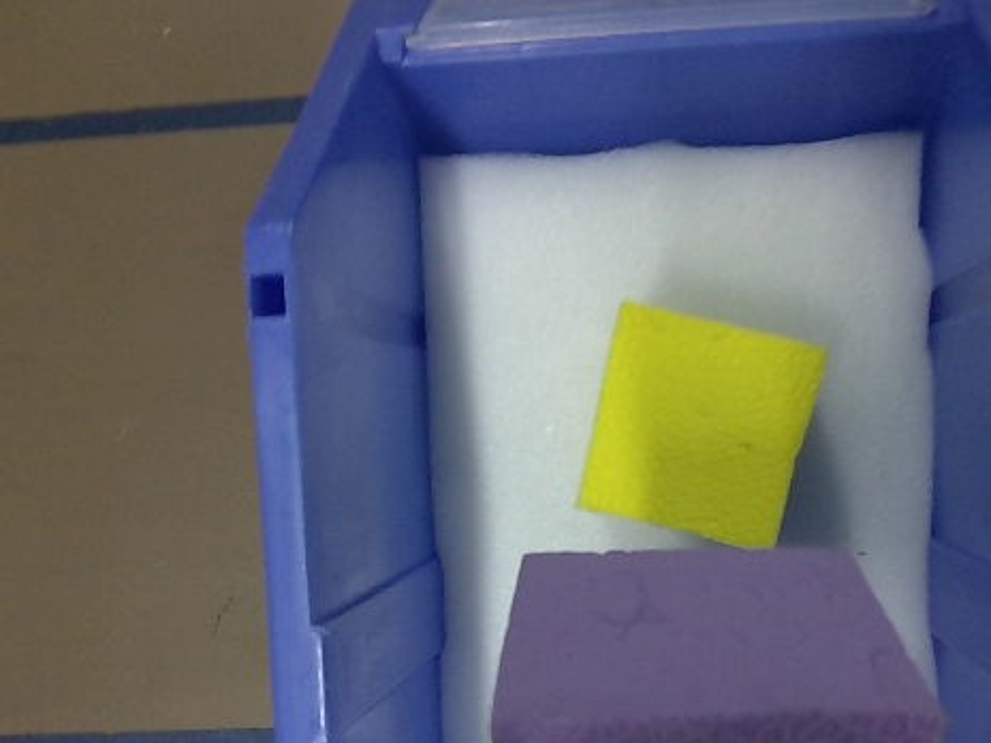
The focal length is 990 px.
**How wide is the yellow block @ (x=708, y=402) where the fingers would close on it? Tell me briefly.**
57 millimeters or so.

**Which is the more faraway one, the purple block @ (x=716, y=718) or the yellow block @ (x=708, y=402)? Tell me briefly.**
The yellow block is more distant.

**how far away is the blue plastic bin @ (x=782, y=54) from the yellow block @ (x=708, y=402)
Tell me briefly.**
113 millimeters or so.

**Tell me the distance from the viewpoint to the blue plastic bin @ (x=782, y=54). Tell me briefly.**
I'd say 301 millimeters.

